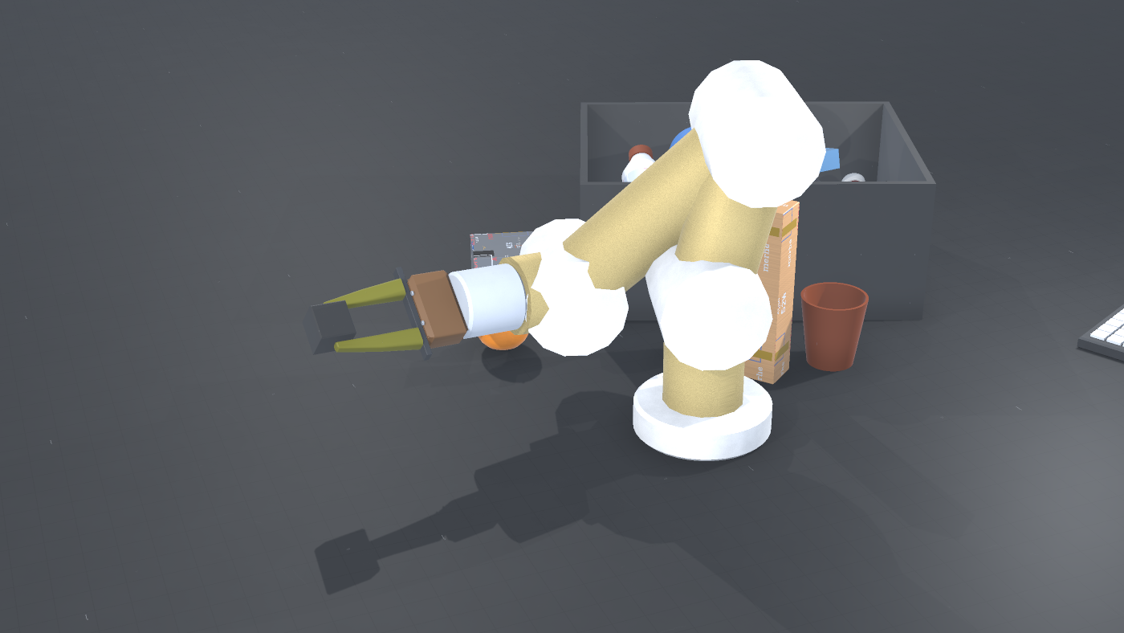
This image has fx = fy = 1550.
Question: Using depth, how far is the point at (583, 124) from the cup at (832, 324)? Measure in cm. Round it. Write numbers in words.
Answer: Forty-five centimetres

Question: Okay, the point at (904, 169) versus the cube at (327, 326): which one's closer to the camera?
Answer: The cube at (327, 326)

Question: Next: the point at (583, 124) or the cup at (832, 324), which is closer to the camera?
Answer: The cup at (832, 324)

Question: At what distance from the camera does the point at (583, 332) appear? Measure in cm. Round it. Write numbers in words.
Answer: One hundred fifty-nine centimetres

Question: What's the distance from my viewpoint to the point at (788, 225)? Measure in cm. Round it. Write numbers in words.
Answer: One hundred sixty-one centimetres

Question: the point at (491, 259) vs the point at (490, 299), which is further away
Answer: The point at (491, 259)

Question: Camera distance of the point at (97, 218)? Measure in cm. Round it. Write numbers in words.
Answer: Two hundred twelve centimetres

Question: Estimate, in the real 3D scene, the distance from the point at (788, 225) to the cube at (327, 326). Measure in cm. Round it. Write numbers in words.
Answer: Forty-nine centimetres

